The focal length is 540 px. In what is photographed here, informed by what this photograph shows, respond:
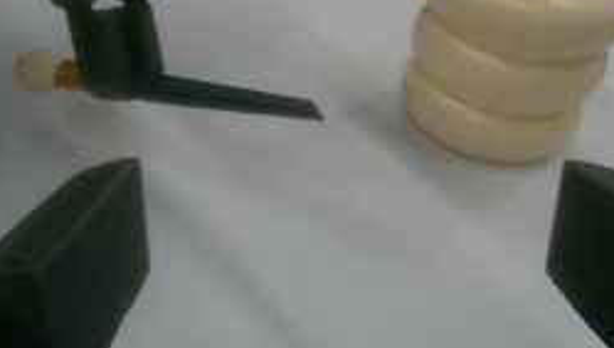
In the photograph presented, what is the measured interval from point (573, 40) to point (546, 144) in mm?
63

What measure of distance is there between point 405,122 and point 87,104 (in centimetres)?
18.6

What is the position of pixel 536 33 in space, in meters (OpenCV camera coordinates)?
(0.102, -0.063, 0.237)

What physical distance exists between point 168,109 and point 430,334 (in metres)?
0.19

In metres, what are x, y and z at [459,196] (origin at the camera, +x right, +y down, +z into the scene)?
(0.078, 0.011, 0.277)

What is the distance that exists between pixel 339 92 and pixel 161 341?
0.19 m

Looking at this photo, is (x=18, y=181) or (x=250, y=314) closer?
(x=250, y=314)

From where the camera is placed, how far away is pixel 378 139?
0.30 metres

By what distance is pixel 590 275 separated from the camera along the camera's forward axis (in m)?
0.09

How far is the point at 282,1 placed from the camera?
42.3 cm

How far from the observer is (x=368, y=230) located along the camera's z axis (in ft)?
0.83

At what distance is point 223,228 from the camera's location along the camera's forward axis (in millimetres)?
247

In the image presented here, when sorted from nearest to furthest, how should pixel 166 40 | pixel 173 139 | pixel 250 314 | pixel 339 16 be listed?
1. pixel 250 314
2. pixel 173 139
3. pixel 166 40
4. pixel 339 16

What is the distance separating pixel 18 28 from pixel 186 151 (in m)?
0.17

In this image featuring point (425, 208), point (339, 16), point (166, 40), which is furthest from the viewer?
point (339, 16)

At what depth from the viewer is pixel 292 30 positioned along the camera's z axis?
1.275 ft

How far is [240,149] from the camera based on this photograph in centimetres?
28.8

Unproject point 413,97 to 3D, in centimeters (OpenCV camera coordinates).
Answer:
(6.0, -4.3, 30.2)

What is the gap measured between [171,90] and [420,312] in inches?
5.47

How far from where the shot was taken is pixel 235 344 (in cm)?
20.6

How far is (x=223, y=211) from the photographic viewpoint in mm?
255

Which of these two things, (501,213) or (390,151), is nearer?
(501,213)

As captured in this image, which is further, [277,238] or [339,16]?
[339,16]
